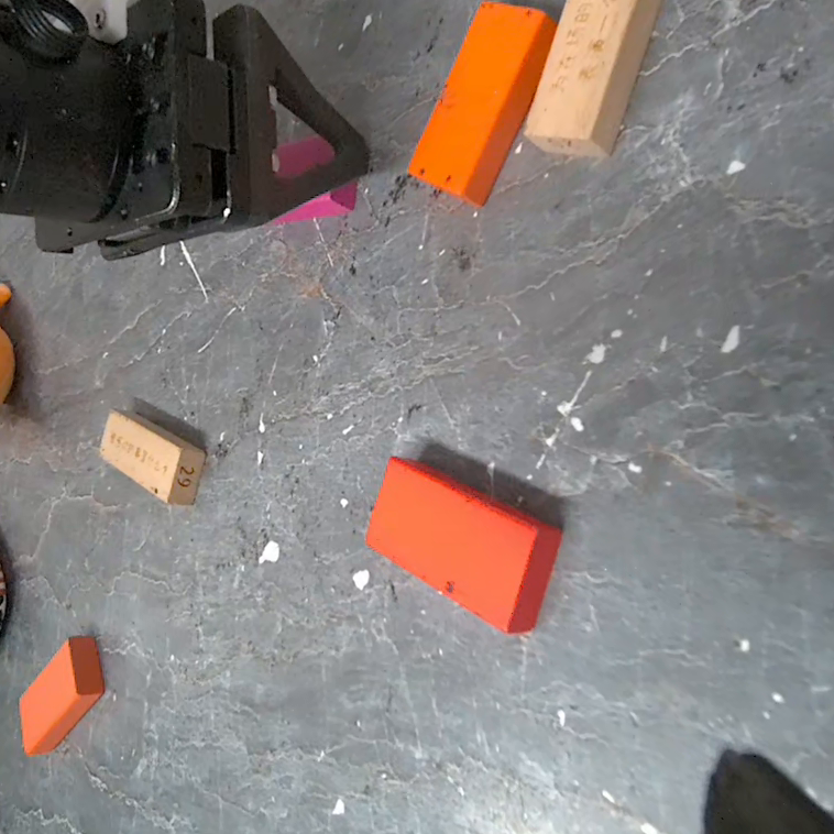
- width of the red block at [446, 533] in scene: 3.0 centimeters.
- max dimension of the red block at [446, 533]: 6.1 centimeters.
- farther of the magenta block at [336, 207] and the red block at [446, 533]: The magenta block.
